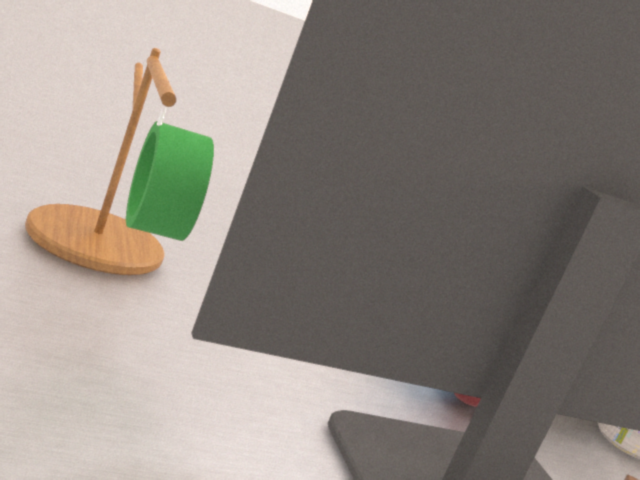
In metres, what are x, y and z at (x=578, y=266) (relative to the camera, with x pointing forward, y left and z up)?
(0.672, -0.193, -0.020)

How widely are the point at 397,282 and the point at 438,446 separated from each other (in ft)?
0.702

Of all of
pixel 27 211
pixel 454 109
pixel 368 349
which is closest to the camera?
pixel 454 109

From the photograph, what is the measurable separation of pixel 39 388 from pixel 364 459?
263mm

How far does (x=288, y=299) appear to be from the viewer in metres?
0.645

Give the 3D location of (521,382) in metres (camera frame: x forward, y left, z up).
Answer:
(0.700, -0.157, -0.111)

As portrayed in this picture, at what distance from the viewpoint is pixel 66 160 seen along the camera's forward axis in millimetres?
1208

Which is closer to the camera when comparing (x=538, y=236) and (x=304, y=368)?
(x=538, y=236)

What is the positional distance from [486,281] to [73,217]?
50.0 centimetres

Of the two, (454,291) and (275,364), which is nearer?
(454,291)

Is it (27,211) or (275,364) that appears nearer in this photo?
(275,364)

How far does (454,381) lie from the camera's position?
71.6 cm

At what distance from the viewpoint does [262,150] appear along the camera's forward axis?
0.596 meters

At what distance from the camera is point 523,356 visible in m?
0.691

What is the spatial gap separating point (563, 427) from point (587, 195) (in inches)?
15.74

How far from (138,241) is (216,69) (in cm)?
149.8

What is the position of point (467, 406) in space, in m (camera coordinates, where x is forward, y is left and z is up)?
(0.938, -0.154, -0.174)

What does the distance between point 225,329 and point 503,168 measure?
23.2 cm

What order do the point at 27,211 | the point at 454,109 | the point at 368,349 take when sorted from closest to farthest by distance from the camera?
the point at 454,109, the point at 368,349, the point at 27,211

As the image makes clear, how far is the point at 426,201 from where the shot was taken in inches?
25.40

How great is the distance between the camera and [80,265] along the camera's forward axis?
2.968ft

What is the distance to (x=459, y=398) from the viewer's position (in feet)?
3.063

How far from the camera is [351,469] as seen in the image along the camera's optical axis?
723 millimetres
